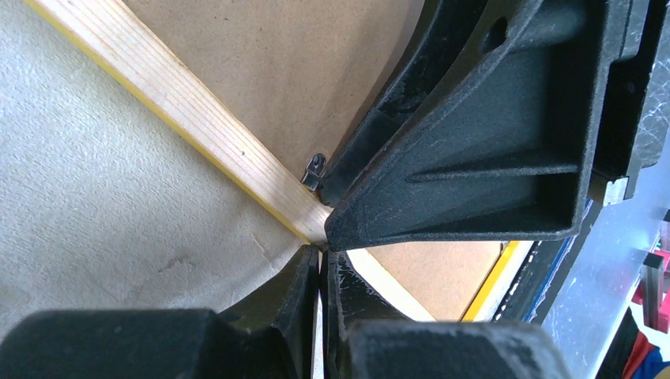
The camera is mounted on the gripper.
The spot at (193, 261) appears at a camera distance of 132 mm.
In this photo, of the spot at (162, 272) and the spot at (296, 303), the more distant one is the spot at (162, 272).
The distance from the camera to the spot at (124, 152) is 109 mm.
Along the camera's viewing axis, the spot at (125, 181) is 111 mm out.
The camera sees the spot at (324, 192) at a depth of 145 mm.
